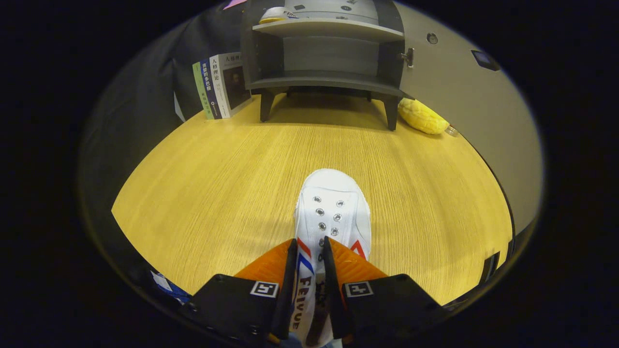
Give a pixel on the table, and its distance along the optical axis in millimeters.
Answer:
(217, 183), 218 millimeters

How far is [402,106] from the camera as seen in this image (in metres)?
0.33

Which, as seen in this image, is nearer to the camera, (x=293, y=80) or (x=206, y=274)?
(x=206, y=274)

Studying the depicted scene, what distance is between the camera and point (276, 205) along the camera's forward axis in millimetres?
196

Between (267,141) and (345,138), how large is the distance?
0.15m

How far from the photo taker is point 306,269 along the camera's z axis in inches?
4.39

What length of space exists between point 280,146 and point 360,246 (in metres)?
0.23

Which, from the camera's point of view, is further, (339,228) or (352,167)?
(352,167)

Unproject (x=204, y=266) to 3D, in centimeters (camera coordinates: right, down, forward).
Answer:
(-13.6, 12.3, 13.3)

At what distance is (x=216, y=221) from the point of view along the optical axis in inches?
6.94

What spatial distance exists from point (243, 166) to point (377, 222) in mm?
221

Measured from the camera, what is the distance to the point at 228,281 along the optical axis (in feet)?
0.20

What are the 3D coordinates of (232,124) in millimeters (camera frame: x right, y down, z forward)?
(-206, -162, 344)

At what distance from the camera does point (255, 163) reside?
0.810 ft

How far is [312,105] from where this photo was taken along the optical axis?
41.3cm

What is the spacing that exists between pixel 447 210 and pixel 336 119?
0.32 meters

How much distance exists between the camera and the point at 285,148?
27.2 cm
